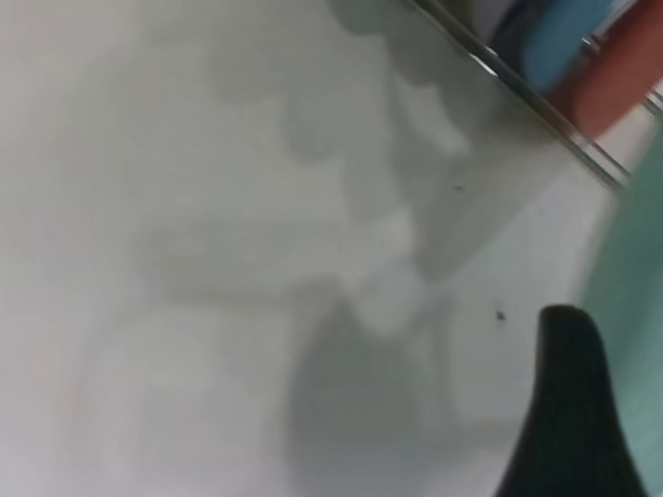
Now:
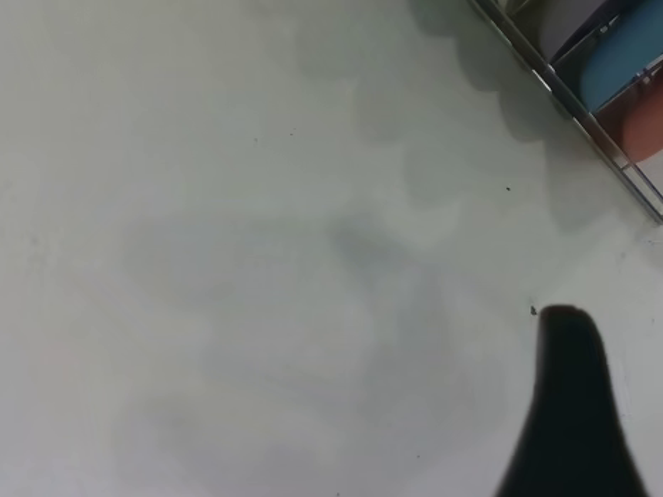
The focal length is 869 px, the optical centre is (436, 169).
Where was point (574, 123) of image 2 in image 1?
[523, 106]
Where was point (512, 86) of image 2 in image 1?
[451, 75]
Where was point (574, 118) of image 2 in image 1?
[522, 101]
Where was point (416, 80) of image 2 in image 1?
[342, 86]
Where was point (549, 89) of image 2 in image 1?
[494, 73]
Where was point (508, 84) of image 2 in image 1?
[447, 74]
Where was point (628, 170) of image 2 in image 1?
[587, 147]
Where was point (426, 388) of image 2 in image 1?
[384, 424]
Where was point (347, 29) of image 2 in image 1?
[259, 41]
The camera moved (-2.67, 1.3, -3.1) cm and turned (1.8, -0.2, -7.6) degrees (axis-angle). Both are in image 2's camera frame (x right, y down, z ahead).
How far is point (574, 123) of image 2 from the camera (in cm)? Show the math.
Match in image 1: (523, 106)
Lens distortion: small
With the camera's turn undone = (523, 106) rotated by (-1.8, 0.2, 7.6) degrees = (532, 146)
Shift in x = 532 - 574 = -42 px
Pixels from centre = 532 - 436 = 96 px
Depth = (focal length * move right - pixels from centre * move ahead) / shift = (869 * (-2.67) - 96 * (-3.1)) / (-42) = (-2320.23 - (-297.6)) / (-42) = -2022.63 / (-42) = 48.2 cm
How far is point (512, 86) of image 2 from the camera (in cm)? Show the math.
Match in image 1: (451, 75)
Lens distortion: small
With the camera's turn undone = (451, 75) rotated by (-1.8, 0.2, 7.6) degrees = (464, 105)
Shift in x = 464 - 512 = -48 px
Pixels from centre = 464 - 436 = 28 px
Depth = (focal length * move right - pixels from centre * move ahead) / shift = (869 * (-2.67) - 28 * (-3.1)) / (-48) = (-2320.23 - (-86.8)) / (-48) = -2233.43 / (-48) = 46.5 cm
